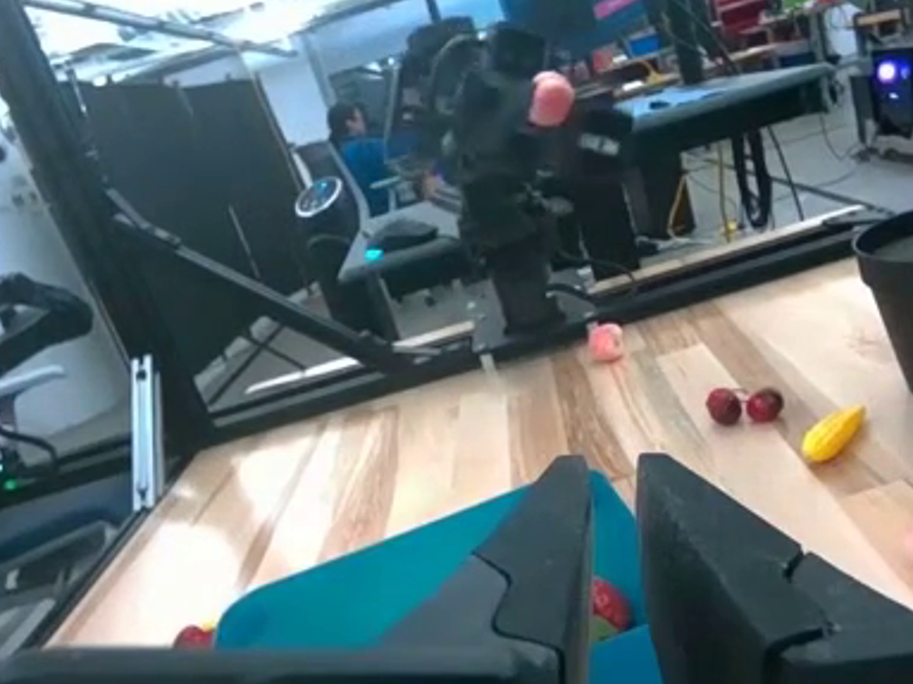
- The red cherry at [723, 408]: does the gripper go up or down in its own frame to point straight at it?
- The gripper should go down.
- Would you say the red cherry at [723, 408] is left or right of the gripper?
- Right, judging by the image.
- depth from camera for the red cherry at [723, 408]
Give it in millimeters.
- Maybe 512mm.
